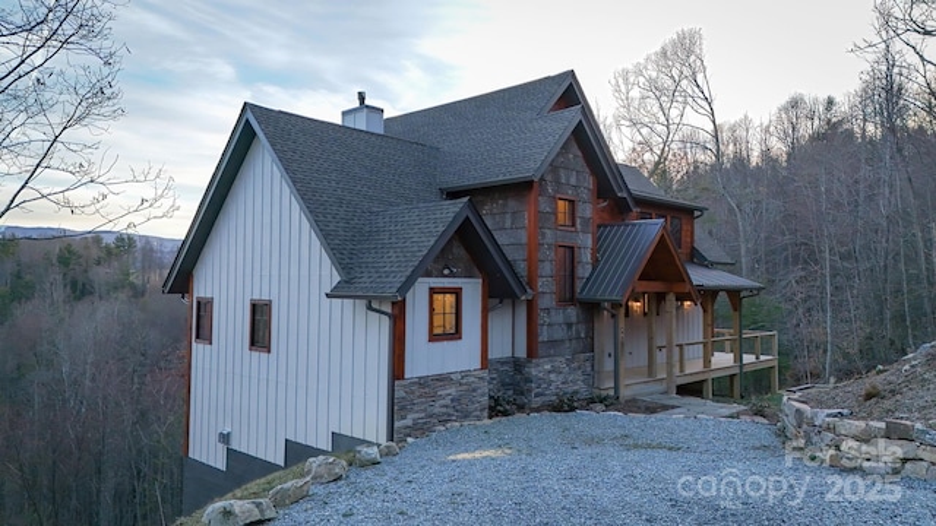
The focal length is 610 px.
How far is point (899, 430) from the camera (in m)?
6.307
